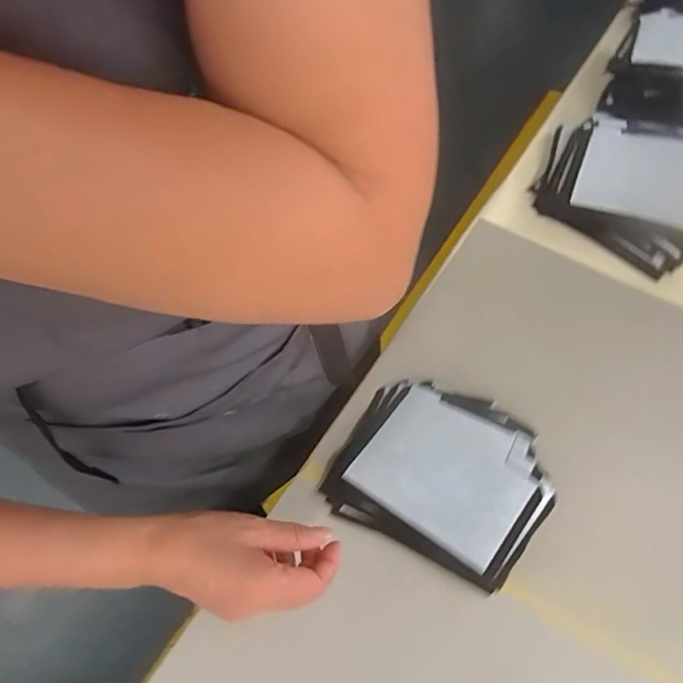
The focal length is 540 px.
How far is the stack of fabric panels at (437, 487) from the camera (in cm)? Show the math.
Endpoints: (353, 428), (541, 523)
Actual size: about 20.3 cm
Apparent size = sqrt((541 - 353)^2 + (523 - 428)^2) = 211 px
Depth = focal length * actual size / apparent size = 540 * 20.3 / 211 = 52.0 cm
